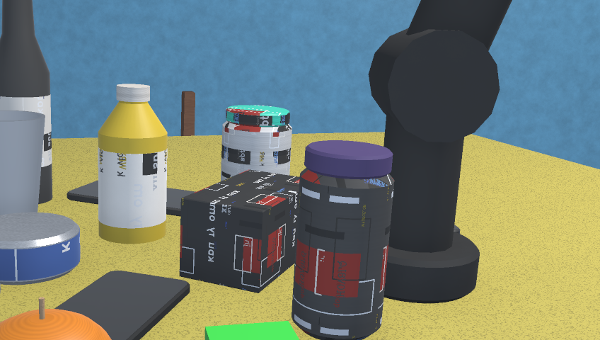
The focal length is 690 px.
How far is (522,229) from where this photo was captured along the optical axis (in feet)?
2.45

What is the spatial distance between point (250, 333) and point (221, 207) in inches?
7.11

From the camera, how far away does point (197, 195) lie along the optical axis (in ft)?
1.82

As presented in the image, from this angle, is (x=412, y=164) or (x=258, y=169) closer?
(x=412, y=164)

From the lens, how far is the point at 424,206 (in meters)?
0.54

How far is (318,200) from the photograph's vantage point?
44.1 centimetres

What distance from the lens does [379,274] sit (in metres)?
0.46

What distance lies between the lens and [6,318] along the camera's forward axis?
0.47m

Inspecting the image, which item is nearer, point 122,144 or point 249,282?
point 249,282

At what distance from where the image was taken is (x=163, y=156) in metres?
0.64

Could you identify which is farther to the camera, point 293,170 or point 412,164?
point 293,170

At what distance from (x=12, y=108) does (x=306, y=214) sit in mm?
401

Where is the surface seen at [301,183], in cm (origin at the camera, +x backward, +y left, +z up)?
(-45.4, -0.1, -0.9)

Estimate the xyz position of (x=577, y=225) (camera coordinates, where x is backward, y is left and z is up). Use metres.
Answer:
(-0.776, -0.314, -0.063)

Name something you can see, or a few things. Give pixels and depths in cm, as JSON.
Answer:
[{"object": "jar", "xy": [255, 140], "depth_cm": 76.2}, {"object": "box", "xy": [240, 230], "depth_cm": 53.0}, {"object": "bottle", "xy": [132, 170], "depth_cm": 61.4}]

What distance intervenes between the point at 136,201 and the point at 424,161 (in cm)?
26.4

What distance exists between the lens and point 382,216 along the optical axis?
446 mm

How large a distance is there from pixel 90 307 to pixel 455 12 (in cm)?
33.6
